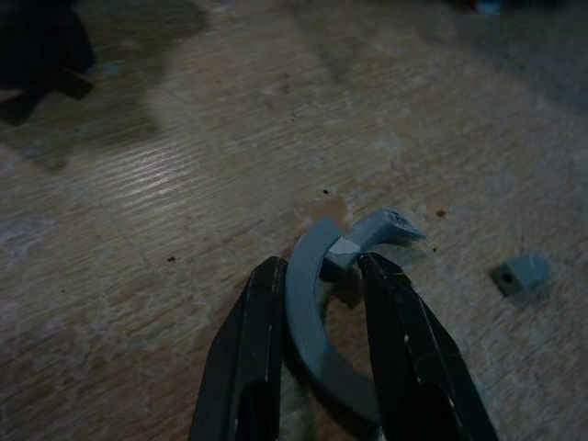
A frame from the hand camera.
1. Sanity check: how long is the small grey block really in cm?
I'd guess 1.8 cm.
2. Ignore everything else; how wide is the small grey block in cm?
roughly 1.2 cm
